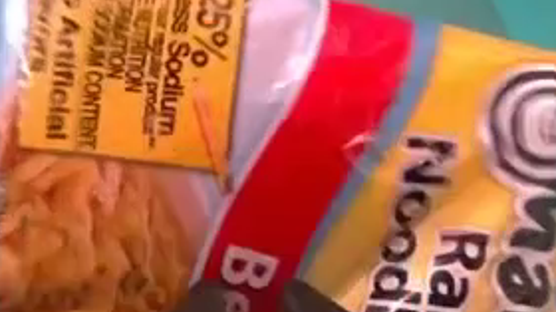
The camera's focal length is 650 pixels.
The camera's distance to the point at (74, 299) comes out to 10.1 centimeters.
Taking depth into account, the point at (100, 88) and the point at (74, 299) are 3.5 centimeters apart.
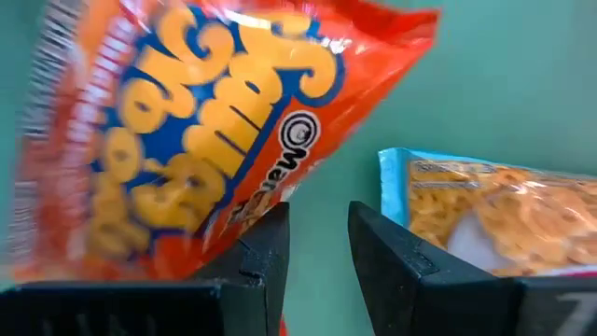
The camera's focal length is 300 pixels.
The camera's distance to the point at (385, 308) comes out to 7.7 centimeters.
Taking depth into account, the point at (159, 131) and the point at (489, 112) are 13.8 centimeters apart.
